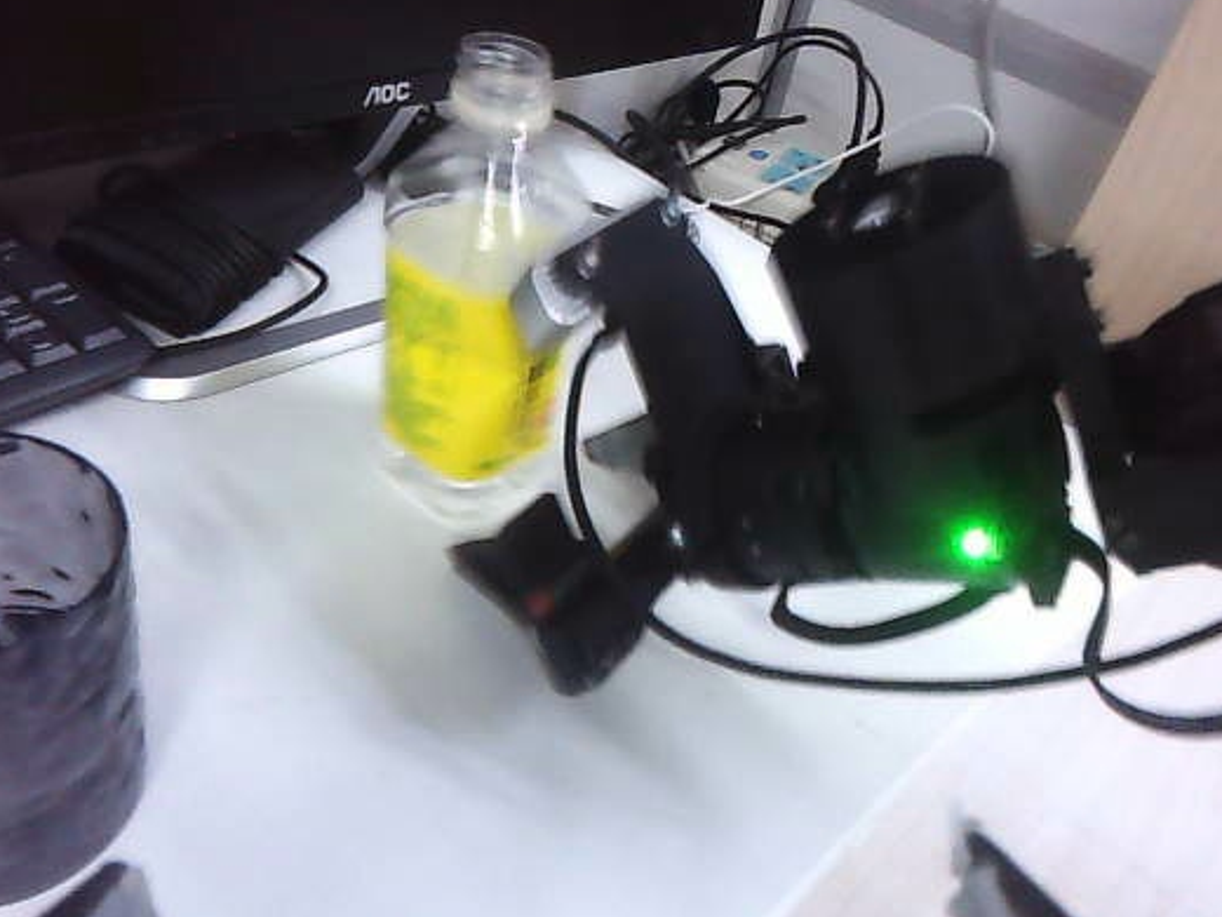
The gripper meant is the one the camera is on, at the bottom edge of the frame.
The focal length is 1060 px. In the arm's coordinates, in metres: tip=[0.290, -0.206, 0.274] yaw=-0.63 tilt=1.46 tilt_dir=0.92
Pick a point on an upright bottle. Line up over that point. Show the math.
Upright bottle: pixel (464, 290)
Spot straight below the gripper: below the picture
Offset right in the picture ≈ -0.040 m
Offset up in the picture ≈ 0.253 m
Picture right, in the arm's axes = (cos(yaw), sin(yaw)) = (cos(-0.63), sin(-0.63)) = (0.808, -0.589)
Picture up, in the arm's axes = (-sin(yaw), cos(yaw)) = (0.589, 0.808)
Move = offset right * picture right + offset up * picture up = -0.040 * (0.808, -0.589) + 0.253 * (0.589, 0.808) = (0.117, 0.228) m
Goal = tip + move = (0.290, -0.206) + (0.117, 0.228) = (0.407, 0.022) m
Distance to move = sqrt(0.117^2 + 0.228^2) = 0.256 m
Lined up already (within 0.02 m)? 0.256 >= 0.02, so no
